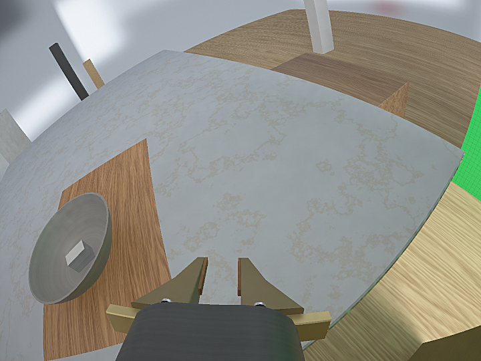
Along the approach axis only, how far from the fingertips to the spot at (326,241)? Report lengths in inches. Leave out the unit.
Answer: 2.7
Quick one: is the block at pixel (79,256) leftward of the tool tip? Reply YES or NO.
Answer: YES.
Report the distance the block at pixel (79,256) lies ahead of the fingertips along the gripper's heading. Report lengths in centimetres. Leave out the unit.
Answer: 10.1
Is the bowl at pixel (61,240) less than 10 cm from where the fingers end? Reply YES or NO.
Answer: NO.
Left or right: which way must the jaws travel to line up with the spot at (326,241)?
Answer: right
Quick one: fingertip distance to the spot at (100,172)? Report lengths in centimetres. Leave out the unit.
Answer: 39.8
